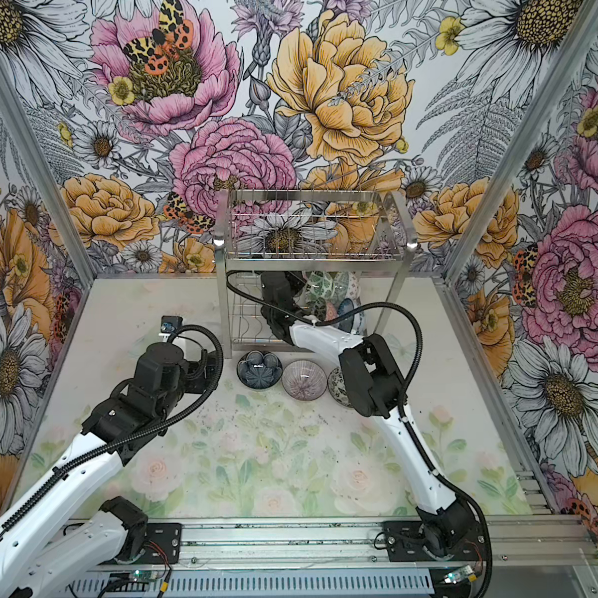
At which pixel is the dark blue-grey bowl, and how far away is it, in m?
(257, 369), 0.994 m
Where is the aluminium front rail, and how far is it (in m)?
(286, 542), 0.767 m
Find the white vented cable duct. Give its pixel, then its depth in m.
(393, 582), 0.719 m
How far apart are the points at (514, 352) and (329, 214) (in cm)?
61.4
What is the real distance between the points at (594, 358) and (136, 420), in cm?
88.0
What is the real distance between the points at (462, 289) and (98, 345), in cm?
113.5
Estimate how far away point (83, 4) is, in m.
0.728
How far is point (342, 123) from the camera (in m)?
0.905
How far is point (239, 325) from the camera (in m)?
1.077
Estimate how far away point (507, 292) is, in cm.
101.5
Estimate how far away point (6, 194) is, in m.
0.854
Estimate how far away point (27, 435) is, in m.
0.926
